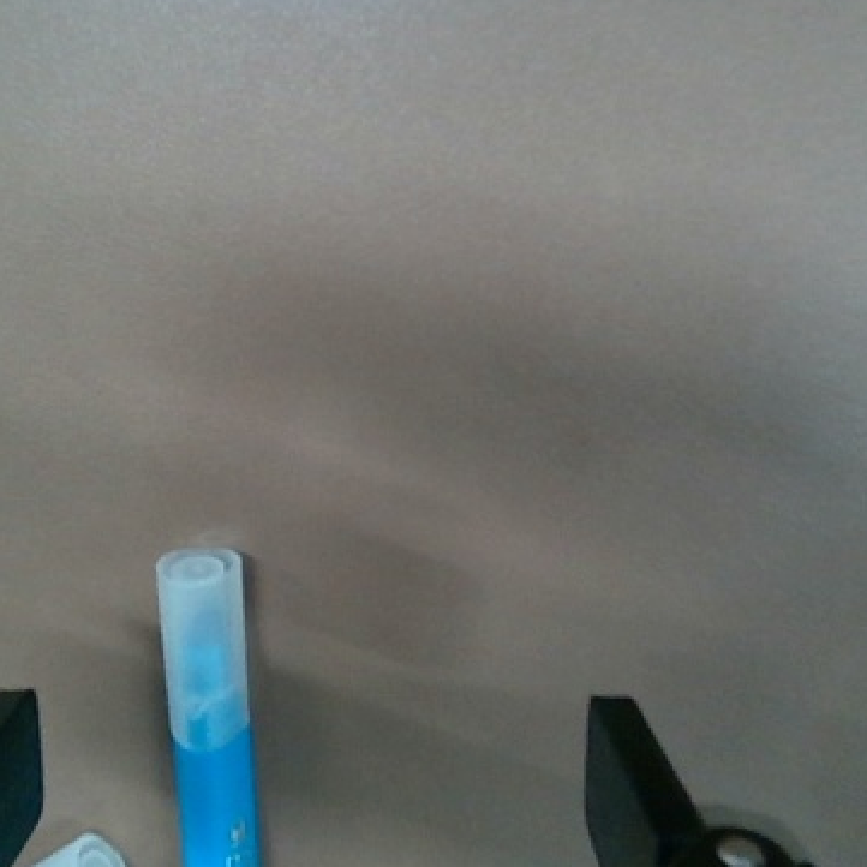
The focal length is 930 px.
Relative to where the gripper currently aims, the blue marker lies two centimetres to the left and two centimetres down.
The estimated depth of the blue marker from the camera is eighteen centimetres.
